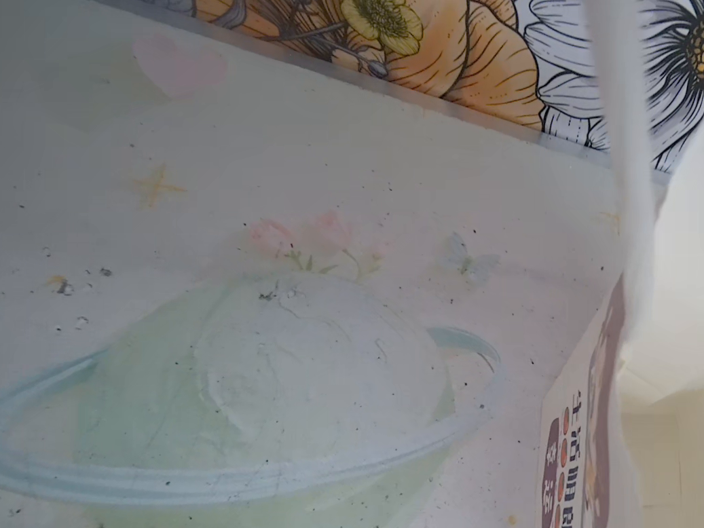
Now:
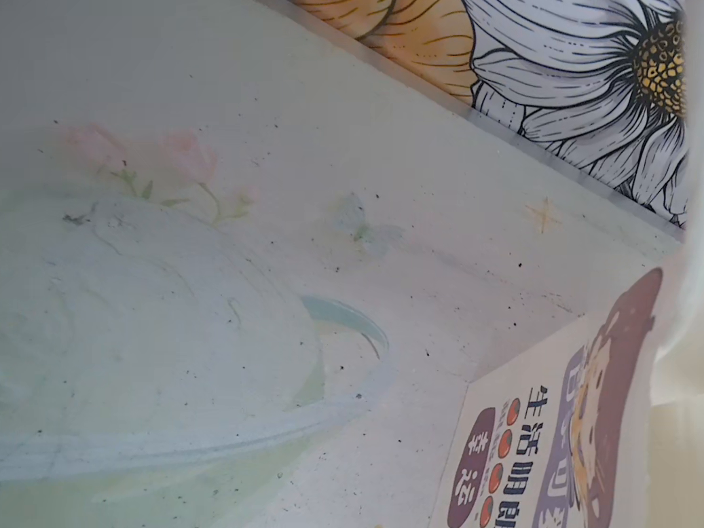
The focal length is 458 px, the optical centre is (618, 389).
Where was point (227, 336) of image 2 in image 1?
[378, 371]
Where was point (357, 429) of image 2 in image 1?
[484, 435]
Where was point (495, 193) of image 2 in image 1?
[572, 206]
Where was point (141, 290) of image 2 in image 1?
[315, 343]
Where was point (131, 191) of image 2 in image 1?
[298, 266]
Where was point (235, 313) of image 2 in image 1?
[382, 351]
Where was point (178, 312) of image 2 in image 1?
[342, 356]
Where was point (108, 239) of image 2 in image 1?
[289, 307]
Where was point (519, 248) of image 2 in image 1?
[600, 253]
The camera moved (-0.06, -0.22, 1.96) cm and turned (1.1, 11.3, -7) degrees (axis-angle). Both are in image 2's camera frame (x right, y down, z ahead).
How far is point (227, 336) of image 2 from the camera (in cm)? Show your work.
In image 1: (378, 371)
Lens distortion: small
Without the rotation = (378, 371) rotated by (-1.1, -11.3, 7) degrees = (253, 339)
Shift in x = 253 − 227 = 26 px
Pixels from centre = 253 − 618 = -365 px
Depth = (focal length × move right − pixels from centre × move ahead) ÷ shift = (458 × (-0.06) − (-365) × 1.96) ÷ 26 = (-27.48 − (-715.4)) ÷ 26 = 687.92 ÷ 26 = 26.5 cm
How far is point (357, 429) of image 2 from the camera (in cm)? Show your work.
In image 1: (484, 435)
Lens distortion: small
Without the rotation = (484, 435) rotated by (-1.1, -11.3, 7) degrees = (373, 424)
Shift in x = 373 − 357 = 16 px
Pixels from centre = 373 − 618 = -245 px
Depth = (focal length × move right − pixels from centre × move ahead) ÷ shift = (458 × (-0.06) − (-245) × 1.96) ÷ 16 = (-27.48 − (-480.2)) ÷ 16 = 452.72 ÷ 16 = 28.3 cm
